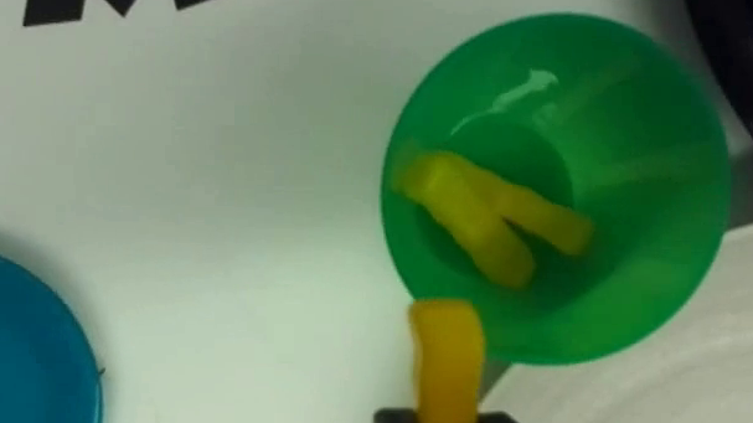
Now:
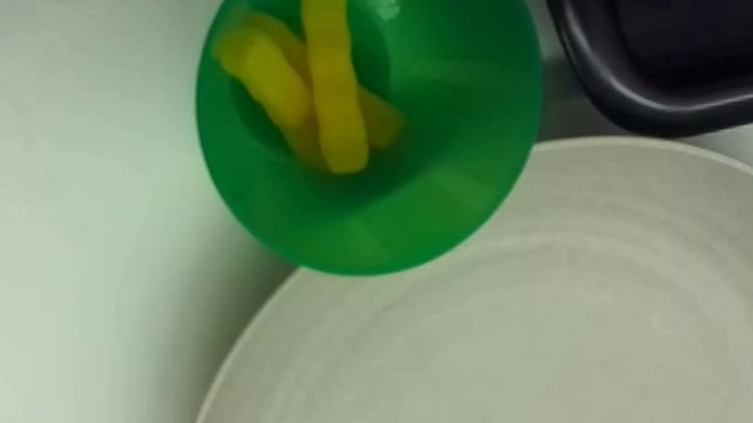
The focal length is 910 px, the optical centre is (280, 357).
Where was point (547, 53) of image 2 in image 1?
[736, 150]
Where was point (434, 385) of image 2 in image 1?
out of view
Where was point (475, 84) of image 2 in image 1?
[660, 173]
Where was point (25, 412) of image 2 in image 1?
out of view
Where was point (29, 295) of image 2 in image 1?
out of view
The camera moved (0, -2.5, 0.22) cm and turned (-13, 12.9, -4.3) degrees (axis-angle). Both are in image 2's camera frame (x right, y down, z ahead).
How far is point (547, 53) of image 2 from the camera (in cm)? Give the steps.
In image 1: (736, 150)
Lens distortion: small
Corrected for the turn = (736, 150) rotated by (13, -12.9, 4.3) degrees = (546, -26)
Shift in y = -26 − 53 = -79 px
Pixels from centre = -26 − 357 = -383 px
Depth = (focal length × move down − pixels from centre × move ahead) ÷ shift = (910 × (-2.5) − (-383) × 0.22) ÷ (-79) = (-2275 − (-84.26)) ÷ (-79) = -2190.74 ÷ (-79) = 27.7 cm
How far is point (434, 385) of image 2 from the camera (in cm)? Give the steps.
In image 1: out of view, so can't triangulate
Depth ≈ 30.9 cm
